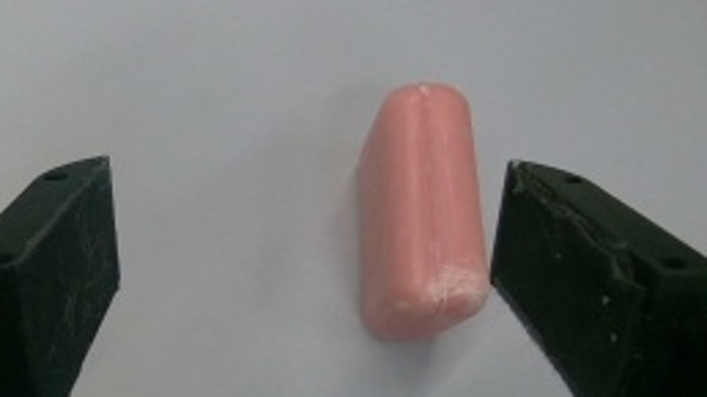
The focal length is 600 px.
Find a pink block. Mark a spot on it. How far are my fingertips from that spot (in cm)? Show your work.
Where the fingertips would meet: at (295, 188), depth ≈ 10.8 cm
Pink block: at (423, 247), depth ≈ 17.3 cm
Ahead = object depth - fingertip depth = 17.3 - 10.8 = 6.5 cm
Right of the fingertips ≈ 4.0 cm
Down from the fingertips ≈ 1.4 cm
Straight-line distance = √(ahead² + right² + down²) = √(6.5² + 4.0² + 1.4²) = 7.8 cm
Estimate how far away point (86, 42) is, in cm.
25.9
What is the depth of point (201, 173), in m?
0.24
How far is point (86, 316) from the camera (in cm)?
9.4
